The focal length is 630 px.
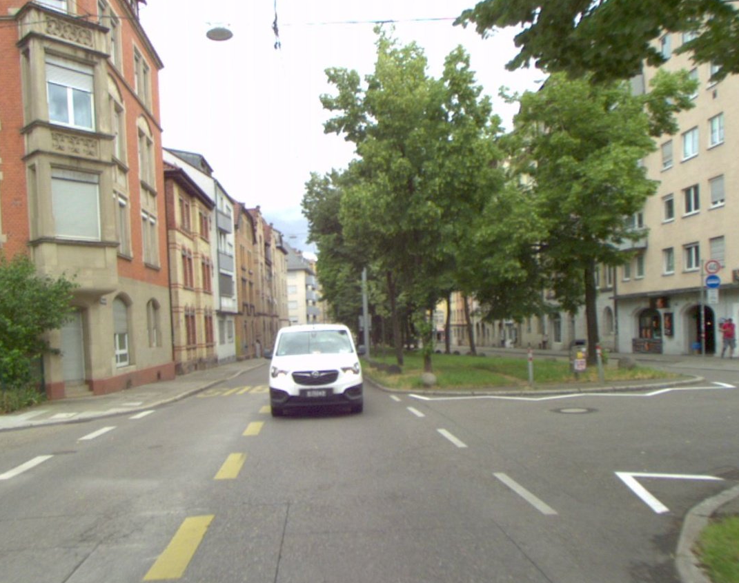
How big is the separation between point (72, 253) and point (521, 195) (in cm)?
1226

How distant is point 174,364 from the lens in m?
27.0

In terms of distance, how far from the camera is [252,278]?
190 feet

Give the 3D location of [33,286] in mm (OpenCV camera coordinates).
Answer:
(-8645, -133, 15159)

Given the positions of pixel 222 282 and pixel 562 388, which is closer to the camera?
pixel 562 388

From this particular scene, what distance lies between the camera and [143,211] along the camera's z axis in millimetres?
23735

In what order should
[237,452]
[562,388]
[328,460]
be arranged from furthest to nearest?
[562,388], [237,452], [328,460]

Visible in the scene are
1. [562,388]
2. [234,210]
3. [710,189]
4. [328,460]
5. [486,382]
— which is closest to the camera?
[328,460]

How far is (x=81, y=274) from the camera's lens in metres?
17.2

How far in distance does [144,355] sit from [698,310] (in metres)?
27.4

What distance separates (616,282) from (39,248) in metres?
34.7

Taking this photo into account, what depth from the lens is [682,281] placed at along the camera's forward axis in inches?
1345

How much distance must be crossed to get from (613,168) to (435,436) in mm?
11240

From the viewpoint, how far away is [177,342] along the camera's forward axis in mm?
30387

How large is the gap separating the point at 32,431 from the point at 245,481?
25.7 feet

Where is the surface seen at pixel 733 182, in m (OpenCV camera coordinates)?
(15.64, -4.60, 30.32)

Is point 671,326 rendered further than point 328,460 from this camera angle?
Yes

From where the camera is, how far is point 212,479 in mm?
7189

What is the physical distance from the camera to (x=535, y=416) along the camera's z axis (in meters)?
9.35

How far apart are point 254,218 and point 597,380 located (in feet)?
160

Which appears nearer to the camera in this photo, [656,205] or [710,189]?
[710,189]

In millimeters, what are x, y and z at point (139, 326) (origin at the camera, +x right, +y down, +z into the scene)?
(-8580, 1299, 22232)

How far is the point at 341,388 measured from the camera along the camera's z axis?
13.8 meters
